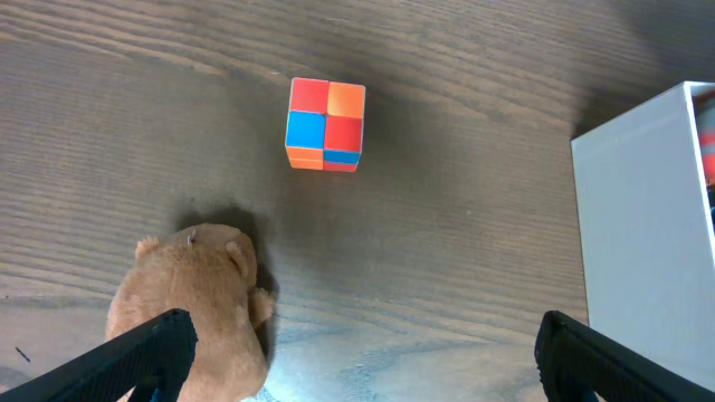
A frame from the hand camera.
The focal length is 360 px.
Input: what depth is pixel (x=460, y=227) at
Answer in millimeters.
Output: 288 millimeters.
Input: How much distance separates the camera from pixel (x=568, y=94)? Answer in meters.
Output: 0.322 meters.
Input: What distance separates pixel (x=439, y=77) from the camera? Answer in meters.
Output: 0.311 meters.
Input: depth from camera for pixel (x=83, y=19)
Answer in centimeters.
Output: 28.5 centimeters.
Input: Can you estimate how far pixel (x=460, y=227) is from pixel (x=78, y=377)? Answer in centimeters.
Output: 26.0 centimeters.
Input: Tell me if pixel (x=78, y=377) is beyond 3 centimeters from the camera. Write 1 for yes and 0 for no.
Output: 1
